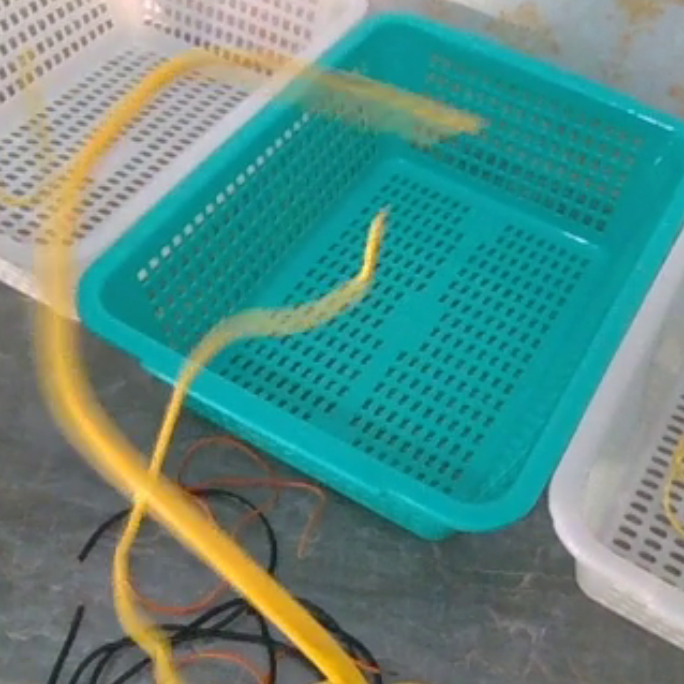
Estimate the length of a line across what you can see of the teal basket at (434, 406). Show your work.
Actual span ≈ 26.0 cm
Opposite edges: (216, 153), (609, 359)
Span in the image = sqrt((609 - 216)^2 + (359 - 153)^2) = 444 px
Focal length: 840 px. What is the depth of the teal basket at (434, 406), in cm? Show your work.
Depth = focal length * actual span / span in the image = 840 * 26.0 / 444 = 49.2 cm
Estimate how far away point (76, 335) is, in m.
0.550
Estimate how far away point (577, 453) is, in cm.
40.5
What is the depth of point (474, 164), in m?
0.639
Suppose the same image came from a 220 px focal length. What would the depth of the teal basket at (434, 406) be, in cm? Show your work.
Depth = focal length * actual span / span in the image = 220 * 26.0 / 444 = 12.9 cm
